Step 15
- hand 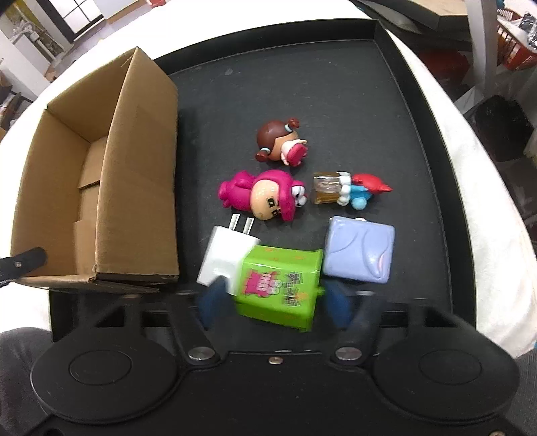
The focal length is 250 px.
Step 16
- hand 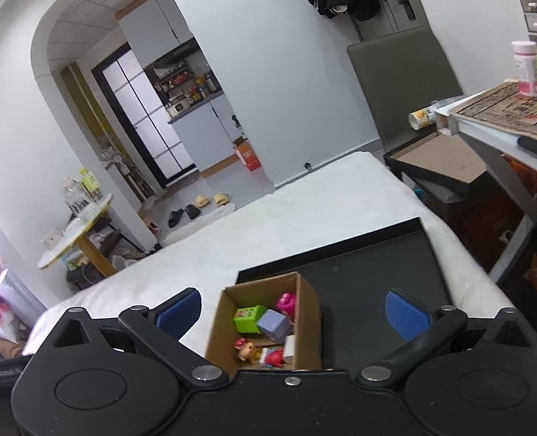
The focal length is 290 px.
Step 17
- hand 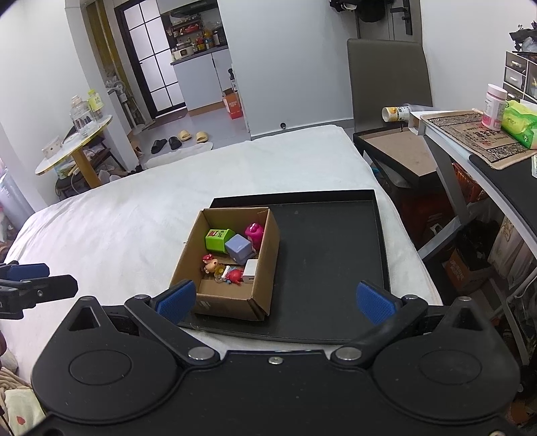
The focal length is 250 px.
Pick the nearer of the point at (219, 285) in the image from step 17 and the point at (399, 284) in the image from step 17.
the point at (399, 284) in the image from step 17
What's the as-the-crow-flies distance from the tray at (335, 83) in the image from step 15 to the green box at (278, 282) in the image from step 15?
20.4 cm
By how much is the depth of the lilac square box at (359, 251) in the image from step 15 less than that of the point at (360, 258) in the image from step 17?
32.7 cm
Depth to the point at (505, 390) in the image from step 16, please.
3.6 cm
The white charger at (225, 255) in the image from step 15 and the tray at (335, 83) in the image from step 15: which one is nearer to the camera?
the white charger
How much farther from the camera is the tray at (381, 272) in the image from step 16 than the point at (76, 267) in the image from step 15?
27.9 cm
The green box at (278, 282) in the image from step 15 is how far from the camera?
13.9 cm
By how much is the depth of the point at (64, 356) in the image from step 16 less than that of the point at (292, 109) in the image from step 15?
16.9 cm
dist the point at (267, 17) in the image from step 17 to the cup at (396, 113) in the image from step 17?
115.8 cm
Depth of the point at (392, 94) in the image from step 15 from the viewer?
21.3 cm
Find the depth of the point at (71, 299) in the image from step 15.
20.4 cm
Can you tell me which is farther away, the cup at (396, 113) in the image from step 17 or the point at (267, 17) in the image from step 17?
the point at (267, 17) in the image from step 17
